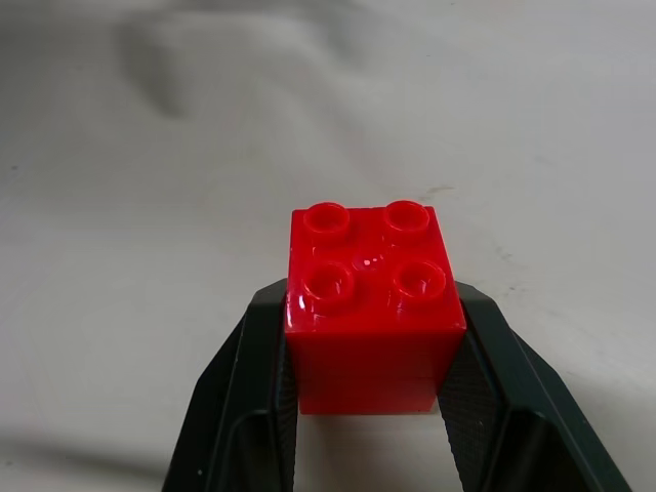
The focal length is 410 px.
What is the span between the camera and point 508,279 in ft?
0.367

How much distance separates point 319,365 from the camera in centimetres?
7.5

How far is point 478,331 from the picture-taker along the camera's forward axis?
69 mm

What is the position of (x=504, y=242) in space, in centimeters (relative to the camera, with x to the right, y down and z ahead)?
(5.3, -0.1, 11.9)

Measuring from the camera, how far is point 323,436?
89mm

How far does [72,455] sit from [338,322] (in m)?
0.064

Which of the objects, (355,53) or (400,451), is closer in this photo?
(400,451)

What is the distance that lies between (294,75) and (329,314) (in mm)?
125

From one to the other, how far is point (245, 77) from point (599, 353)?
0.493ft

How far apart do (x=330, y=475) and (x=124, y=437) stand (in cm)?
4.4

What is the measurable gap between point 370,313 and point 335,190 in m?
0.067

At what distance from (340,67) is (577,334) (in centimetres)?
13.0

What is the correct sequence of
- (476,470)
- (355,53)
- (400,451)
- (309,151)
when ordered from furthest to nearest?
(355,53) → (309,151) → (400,451) → (476,470)

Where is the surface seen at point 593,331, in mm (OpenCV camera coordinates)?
(69, 22, 103)

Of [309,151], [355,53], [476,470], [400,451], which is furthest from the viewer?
[355,53]

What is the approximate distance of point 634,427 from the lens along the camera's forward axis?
3.53 inches

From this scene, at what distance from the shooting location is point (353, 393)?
82 mm

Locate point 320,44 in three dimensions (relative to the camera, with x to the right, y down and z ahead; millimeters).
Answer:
(-1, -88, 177)

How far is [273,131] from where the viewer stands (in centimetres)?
14.5

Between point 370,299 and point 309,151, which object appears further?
point 309,151

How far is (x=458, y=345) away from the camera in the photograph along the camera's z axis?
0.071m

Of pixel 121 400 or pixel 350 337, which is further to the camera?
pixel 121 400

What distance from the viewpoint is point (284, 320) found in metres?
0.073
